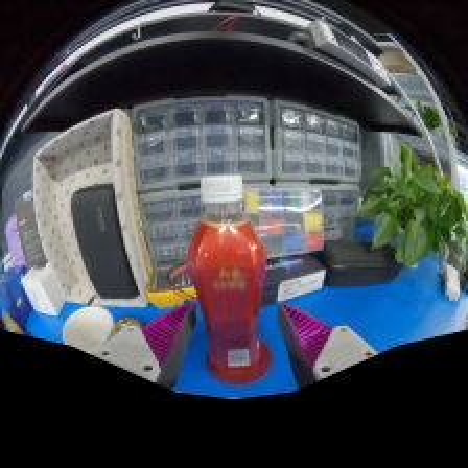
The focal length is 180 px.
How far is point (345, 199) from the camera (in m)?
0.416
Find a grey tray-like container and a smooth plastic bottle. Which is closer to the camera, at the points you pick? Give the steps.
Grey tray-like container: at (314, 145), depth ≈ 35.3 cm
Smooth plastic bottle: at (226, 260), depth ≈ 11.6 cm
Compare the depths: 11.6 < 35.3
Closer to the camera: smooth plastic bottle
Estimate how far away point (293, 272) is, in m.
0.309
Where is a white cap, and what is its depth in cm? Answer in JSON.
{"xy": [216, 189], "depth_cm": 11.5}
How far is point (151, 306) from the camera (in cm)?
30.3
